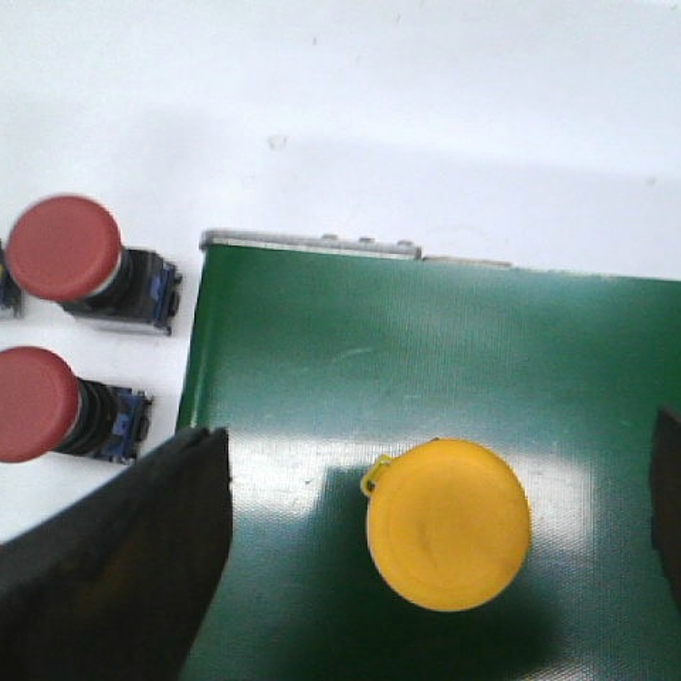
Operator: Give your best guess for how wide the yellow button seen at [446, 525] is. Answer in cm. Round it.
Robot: 3 cm
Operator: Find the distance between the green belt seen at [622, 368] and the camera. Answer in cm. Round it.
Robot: 24 cm
